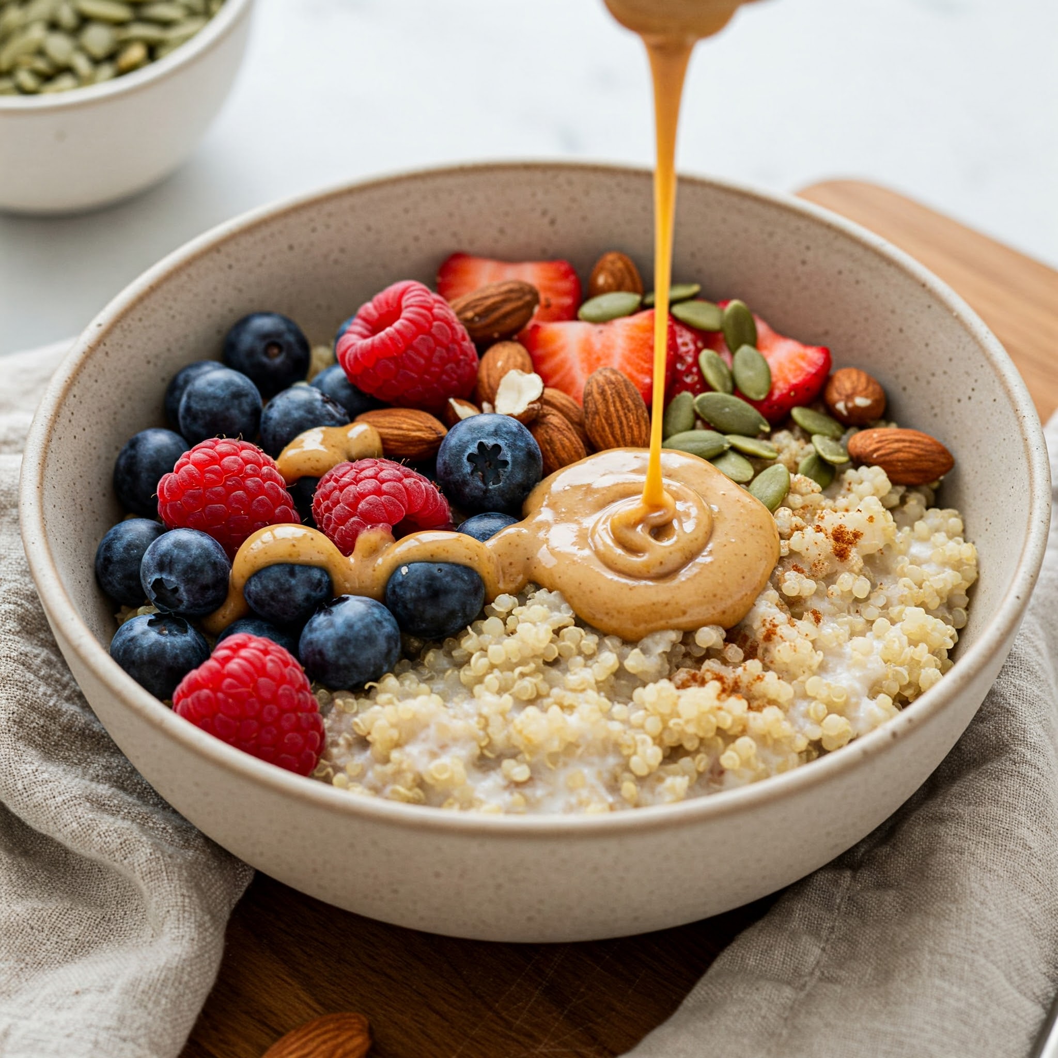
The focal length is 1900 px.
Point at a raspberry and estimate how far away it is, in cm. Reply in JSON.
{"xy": [255, 702], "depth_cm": 28.5}
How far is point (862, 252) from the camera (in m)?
0.358
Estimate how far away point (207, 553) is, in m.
0.308
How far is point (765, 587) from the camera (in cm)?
31.8
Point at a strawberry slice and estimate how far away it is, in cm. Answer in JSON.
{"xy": [595, 351], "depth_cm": 35.6}
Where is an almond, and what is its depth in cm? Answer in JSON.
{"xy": [901, 454], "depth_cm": 33.9}
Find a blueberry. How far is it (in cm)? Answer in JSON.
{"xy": [489, 464], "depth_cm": 32.5}
